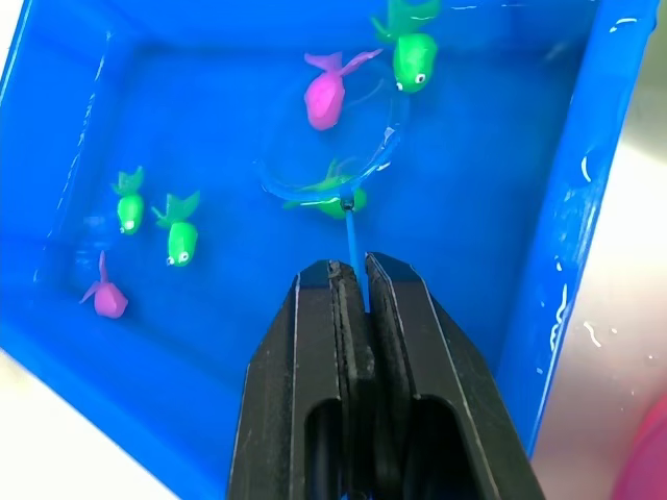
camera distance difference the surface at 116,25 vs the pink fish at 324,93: 8 centimeters
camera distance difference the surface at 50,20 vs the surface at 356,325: 16 centimeters
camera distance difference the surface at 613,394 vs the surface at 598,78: 4 centimeters
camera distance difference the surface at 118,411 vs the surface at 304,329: 7 centimeters
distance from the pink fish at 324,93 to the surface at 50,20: 18 centimeters
